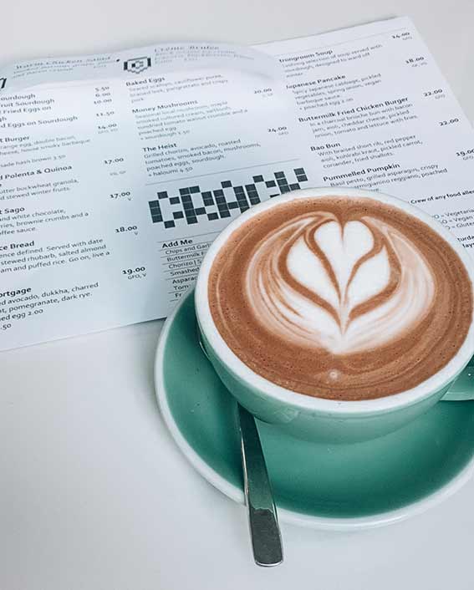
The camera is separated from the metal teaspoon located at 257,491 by 0.463 m.
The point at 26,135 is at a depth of 0.646 m.
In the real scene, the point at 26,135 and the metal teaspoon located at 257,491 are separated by 0.279 m, point to point.
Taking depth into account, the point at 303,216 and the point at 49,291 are 0.135 m apart.
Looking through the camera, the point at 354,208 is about 0.525 m away.
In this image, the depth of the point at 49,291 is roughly 0.568 m.
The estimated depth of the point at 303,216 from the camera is 0.521 m.
